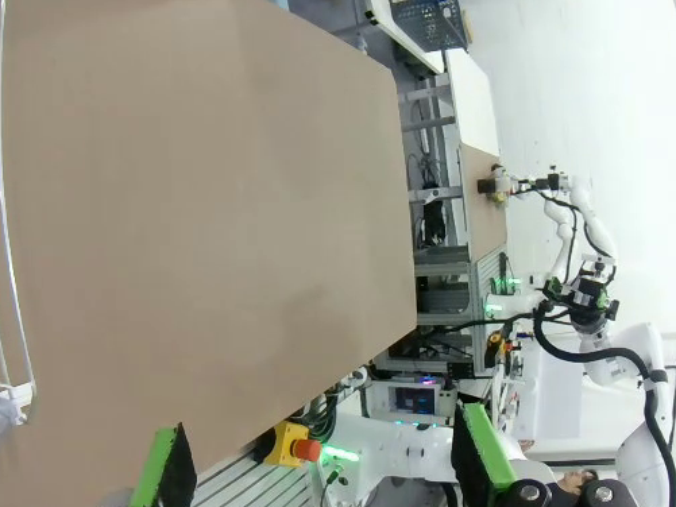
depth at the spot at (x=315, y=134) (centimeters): 75.0
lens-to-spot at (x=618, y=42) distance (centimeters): 364.3
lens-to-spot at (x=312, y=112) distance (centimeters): 74.3
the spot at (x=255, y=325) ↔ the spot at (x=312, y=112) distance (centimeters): 35.1
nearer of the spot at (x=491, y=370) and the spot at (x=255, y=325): spot at (x=255, y=325)
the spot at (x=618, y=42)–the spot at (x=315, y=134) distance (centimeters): 425.4
